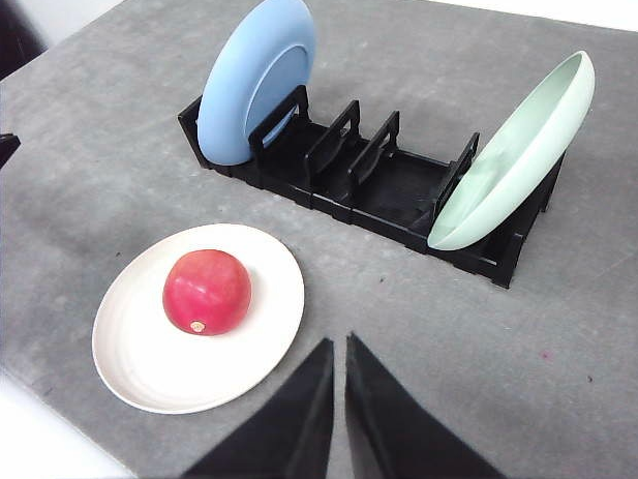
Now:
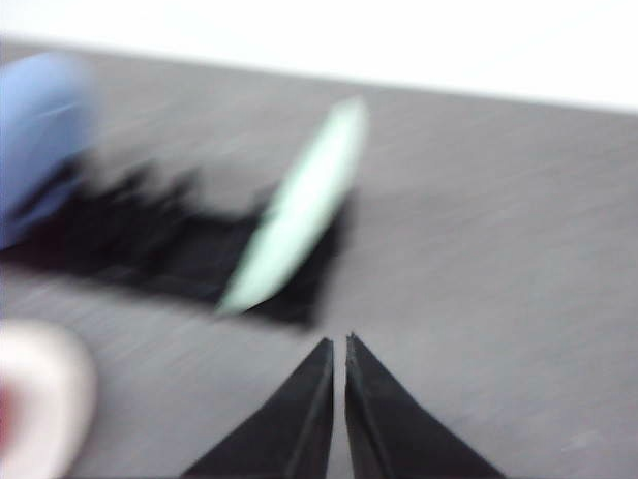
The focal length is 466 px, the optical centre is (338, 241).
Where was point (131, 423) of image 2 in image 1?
[330, 331]
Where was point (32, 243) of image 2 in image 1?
[260, 162]
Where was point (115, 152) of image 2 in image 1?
[327, 86]
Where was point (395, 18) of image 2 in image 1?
out of view
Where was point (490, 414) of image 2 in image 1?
out of view
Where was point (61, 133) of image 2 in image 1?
[296, 65]
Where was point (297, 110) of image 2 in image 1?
[510, 53]
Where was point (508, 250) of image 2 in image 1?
out of view
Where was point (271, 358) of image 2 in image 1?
[457, 303]
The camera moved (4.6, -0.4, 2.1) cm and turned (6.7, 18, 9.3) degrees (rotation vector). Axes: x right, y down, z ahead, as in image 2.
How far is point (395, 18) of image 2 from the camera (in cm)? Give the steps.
Same point in image 1: out of view, so can't triangulate
Estimated depth ≈ 70.5 cm
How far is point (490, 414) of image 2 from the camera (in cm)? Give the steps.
Same point in image 1: out of view, so can't triangulate
Estimated depth ≈ 39.3 cm
